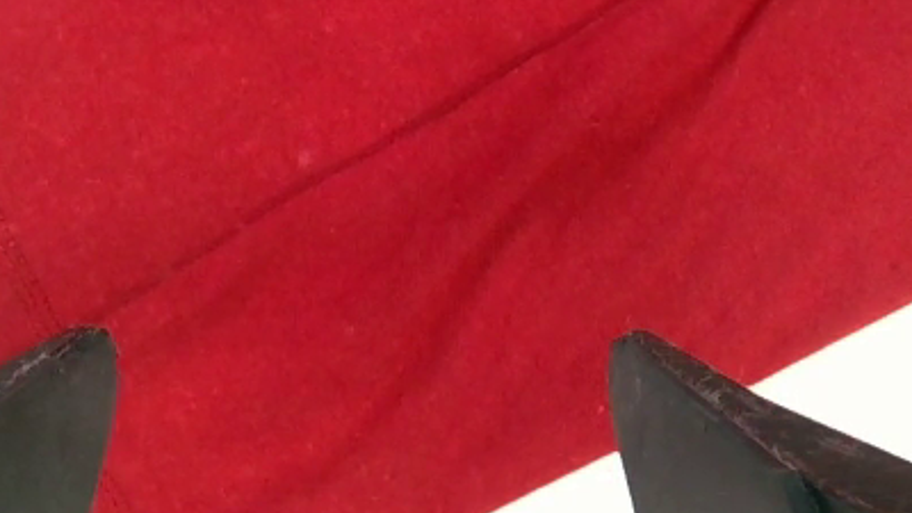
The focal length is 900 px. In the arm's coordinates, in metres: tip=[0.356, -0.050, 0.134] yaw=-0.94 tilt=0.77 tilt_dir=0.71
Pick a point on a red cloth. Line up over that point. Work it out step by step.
Red cloth: pixel (381, 49)
Going straight down, the gripper lands at: (408, 254)
Offset right in the picture ≈ -0.007 m
Offset up in the picture ≈ 0.060 m
Picture right, in the arm's axes = (cos(yaw), sin(yaw)) = (cos(-0.94), sin(-0.94)) = (0.590, -0.808)
Picture up, in the arm's axes = (-sin(yaw), cos(yaw)) = (0.808, 0.590)
Move = offset right · picture right + offset up · picture up = -0.007 · (0.590, -0.808) + 0.060 · (0.808, 0.590) = (0.044, 0.041) m
Goal = tip + move = (0.356, -0.050) + (0.044, 0.041) = (0.400, -0.009) m
Length of the move = √(0.044² + 0.041²) = 0.060 m
Lined up already (within 0.02 m)? 0.060 ≥ 0.02, so no
